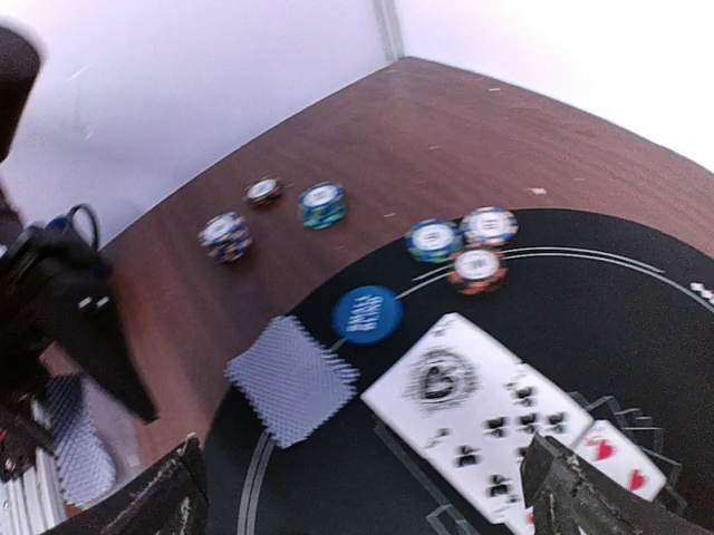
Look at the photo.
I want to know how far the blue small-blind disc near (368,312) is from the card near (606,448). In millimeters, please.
188 millimeters

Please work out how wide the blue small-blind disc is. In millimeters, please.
52 millimeters

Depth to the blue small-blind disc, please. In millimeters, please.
275 millimeters

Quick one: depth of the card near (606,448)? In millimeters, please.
176 millimeters

